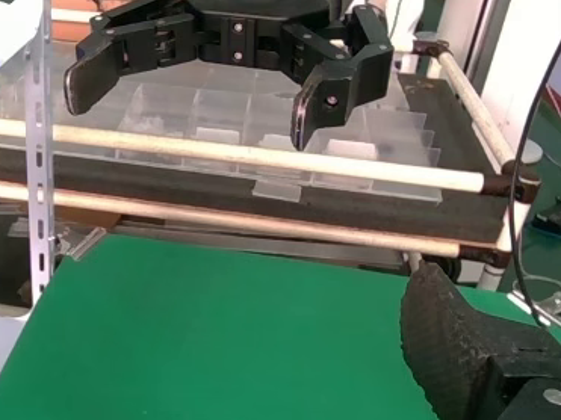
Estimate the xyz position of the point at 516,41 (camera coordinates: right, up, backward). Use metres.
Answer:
(0.581, 0.423, -1.823)

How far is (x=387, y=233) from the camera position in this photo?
3.478 feet

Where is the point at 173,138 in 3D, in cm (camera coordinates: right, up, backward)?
(-16.8, 11.0, -101.2)

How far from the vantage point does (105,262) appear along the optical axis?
779 millimetres

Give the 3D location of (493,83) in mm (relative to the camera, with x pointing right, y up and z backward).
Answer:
(540, 326, -1862)

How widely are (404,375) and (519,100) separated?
123.3cm

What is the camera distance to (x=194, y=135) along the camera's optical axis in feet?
3.631

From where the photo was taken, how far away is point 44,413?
573 mm

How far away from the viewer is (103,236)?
0.822 metres

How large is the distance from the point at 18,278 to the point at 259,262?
936 millimetres

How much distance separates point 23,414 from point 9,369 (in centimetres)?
6.0

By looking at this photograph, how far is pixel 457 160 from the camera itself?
1.170 m

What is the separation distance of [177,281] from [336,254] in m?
0.472

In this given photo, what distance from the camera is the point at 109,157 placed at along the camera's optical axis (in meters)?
1.093

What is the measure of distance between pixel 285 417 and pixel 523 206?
58.4 centimetres

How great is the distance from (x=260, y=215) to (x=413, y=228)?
0.234 meters

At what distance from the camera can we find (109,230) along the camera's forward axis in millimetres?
1082

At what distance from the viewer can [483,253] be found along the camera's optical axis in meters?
1.064
